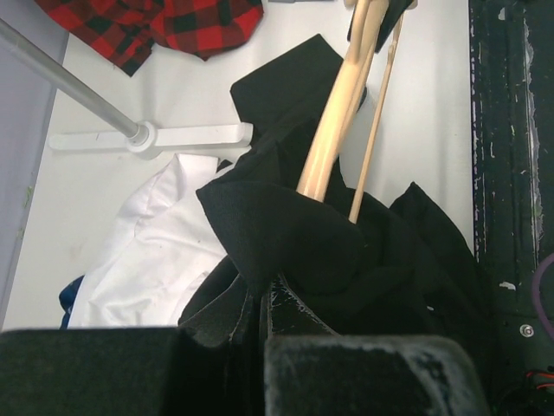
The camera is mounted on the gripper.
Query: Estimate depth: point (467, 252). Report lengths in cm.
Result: 35.0cm
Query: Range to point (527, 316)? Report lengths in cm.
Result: 36.6cm
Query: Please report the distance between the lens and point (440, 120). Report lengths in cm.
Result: 43.7cm
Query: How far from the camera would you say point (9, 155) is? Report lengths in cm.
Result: 58.8cm
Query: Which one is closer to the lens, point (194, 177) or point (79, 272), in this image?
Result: Point (194, 177)
